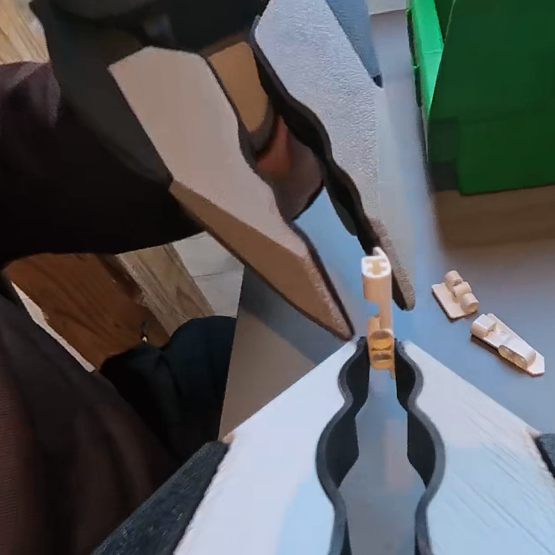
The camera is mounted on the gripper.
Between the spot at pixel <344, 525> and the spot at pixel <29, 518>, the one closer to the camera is the spot at pixel <344, 525>.
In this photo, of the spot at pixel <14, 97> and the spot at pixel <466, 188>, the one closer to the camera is the spot at pixel <466, 188>.
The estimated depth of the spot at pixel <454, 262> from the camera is 9.9 inches.
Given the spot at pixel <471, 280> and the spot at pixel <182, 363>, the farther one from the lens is the spot at pixel <182, 363>.
